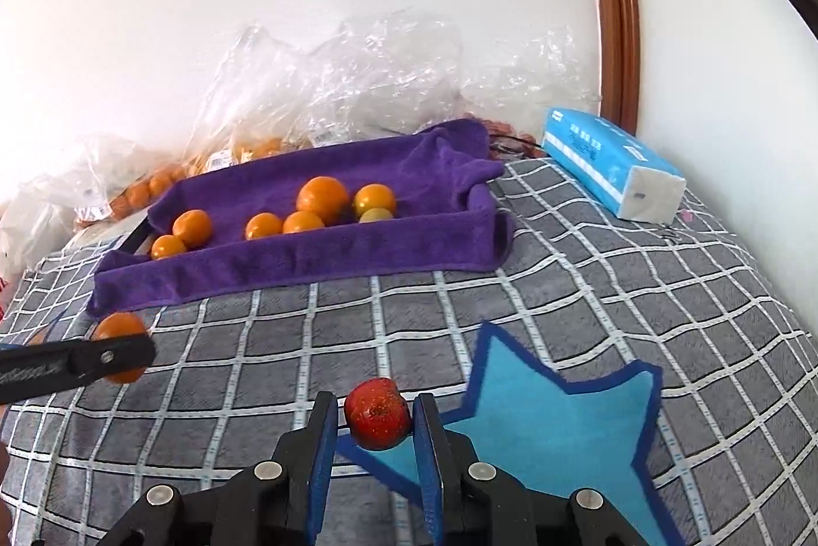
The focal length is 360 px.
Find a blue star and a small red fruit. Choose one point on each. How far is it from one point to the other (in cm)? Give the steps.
Blue star: pixel (563, 437), depth ~ 13.6 cm
Small red fruit: pixel (379, 421), depth ~ 10.5 cm
Difference across the image ~ 8.5 cm
Depth difference = 13.6 - 10.5 = 3.1 cm
Total distance = sqrt(difference across the image**2 + depth difference**2) = sqrt(8.5**2 + 3.1**2) = 9.0 cm
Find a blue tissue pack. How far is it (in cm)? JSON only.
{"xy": [637, 185], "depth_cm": 22.9}
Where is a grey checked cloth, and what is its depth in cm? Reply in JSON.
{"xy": [247, 342], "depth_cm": 21.2}
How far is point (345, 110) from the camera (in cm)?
38.3
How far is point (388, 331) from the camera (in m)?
0.202
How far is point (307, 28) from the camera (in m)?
0.404
